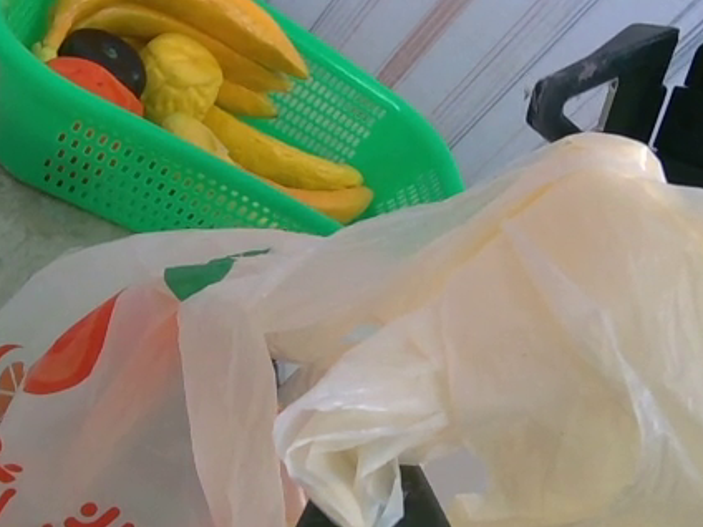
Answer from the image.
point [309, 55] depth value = 565mm
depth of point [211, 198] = 378mm
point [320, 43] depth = 569mm
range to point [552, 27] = 714mm
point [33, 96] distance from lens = 329mm
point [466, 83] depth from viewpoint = 771mm
